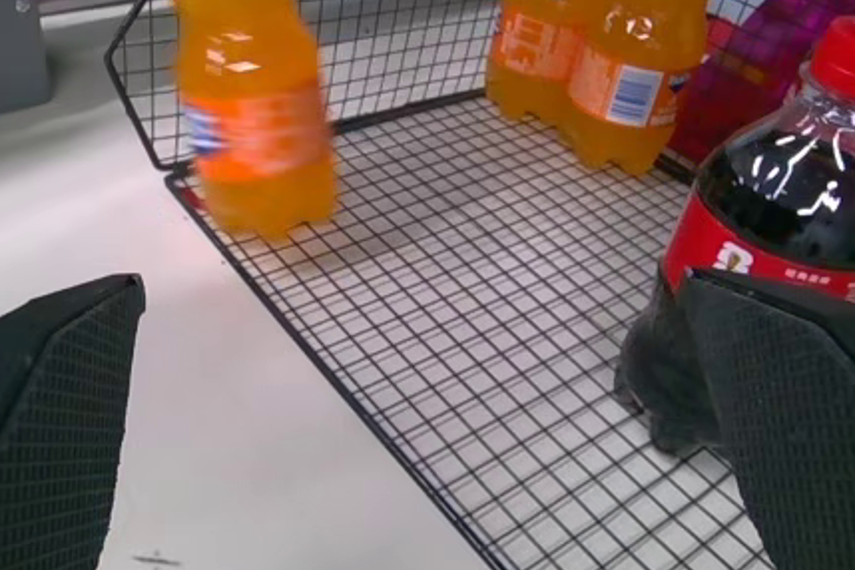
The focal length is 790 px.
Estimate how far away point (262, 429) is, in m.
0.278
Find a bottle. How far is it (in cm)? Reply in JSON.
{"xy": [248, 96], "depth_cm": 29.9}
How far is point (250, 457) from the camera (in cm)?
26.8
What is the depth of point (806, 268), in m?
0.226
